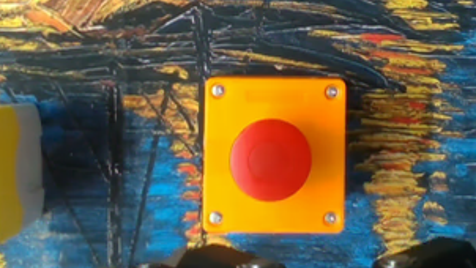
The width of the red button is 4 cm.
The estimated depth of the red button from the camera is 34 cm.
